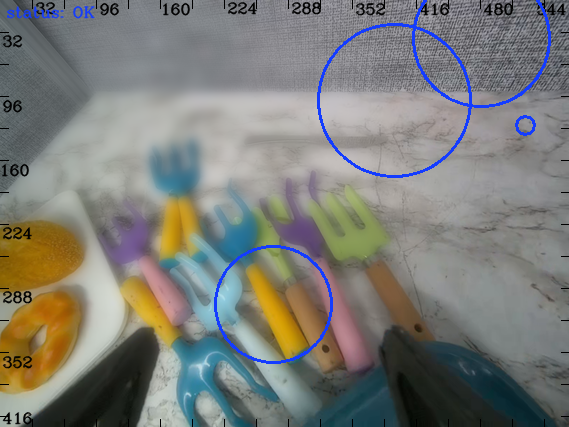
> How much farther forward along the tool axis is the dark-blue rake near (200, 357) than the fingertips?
About 9.8 centimetres along the axis.
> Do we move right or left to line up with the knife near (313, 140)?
I'm going with right.
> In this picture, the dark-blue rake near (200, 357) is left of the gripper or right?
Confirmed: left.
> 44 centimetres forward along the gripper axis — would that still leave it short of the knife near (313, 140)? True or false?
false
